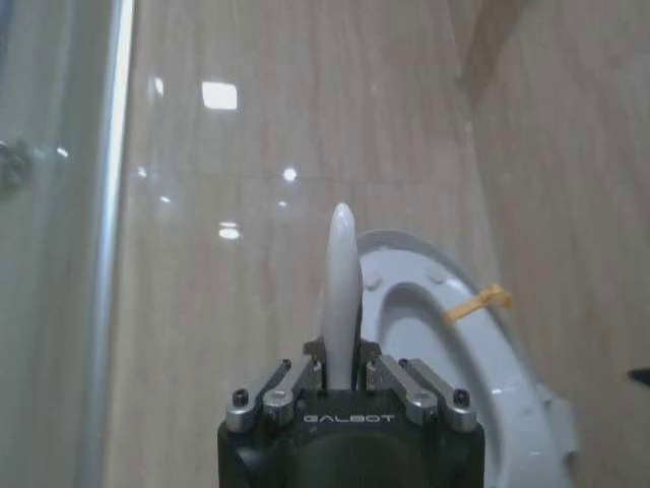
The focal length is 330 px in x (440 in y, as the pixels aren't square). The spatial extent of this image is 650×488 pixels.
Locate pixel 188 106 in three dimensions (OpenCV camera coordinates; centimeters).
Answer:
(-40.2, -30.3, 94.7)

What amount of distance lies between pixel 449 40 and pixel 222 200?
3.331 ft

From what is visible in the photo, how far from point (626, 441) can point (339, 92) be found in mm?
997

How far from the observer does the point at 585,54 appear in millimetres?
770

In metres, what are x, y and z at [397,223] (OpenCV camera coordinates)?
(0.209, -0.051, 0.978)

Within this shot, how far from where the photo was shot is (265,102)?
1.01 meters

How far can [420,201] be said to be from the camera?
1025 mm

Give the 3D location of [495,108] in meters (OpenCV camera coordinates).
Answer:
(0.548, -0.336, 1.063)

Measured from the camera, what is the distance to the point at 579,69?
78.8 centimetres

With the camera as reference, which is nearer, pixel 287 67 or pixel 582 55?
pixel 582 55

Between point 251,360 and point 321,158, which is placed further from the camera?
point 321,158

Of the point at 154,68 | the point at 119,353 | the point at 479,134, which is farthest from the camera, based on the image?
the point at 479,134

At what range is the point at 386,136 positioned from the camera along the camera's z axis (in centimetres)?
107.9

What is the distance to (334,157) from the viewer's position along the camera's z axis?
3.310ft

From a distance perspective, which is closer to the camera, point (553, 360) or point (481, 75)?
point (553, 360)

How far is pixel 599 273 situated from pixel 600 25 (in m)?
0.42

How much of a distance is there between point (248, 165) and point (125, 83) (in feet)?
1.22

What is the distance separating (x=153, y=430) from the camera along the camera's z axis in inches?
27.09

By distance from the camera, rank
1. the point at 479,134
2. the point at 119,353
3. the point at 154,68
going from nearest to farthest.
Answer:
the point at 119,353 < the point at 154,68 < the point at 479,134

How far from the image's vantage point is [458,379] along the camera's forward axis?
60.2 centimetres

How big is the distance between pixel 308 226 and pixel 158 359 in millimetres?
441

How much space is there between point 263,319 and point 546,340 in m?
0.75

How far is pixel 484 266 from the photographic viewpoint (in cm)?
98.7
